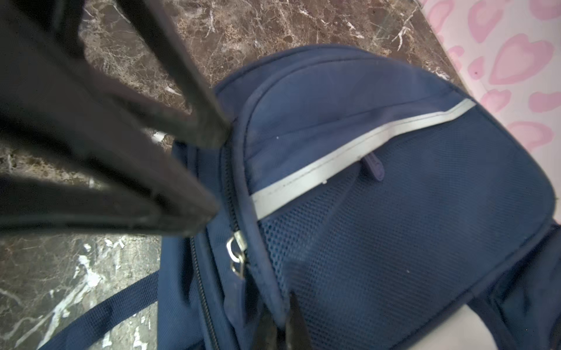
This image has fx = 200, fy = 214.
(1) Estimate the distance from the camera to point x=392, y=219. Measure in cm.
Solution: 12.1
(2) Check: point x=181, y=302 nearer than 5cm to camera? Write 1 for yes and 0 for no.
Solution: 0
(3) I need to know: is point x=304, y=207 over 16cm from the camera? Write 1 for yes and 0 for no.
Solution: 0
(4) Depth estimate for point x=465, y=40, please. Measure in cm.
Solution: 39.8
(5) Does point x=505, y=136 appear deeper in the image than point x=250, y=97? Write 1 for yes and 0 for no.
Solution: 1
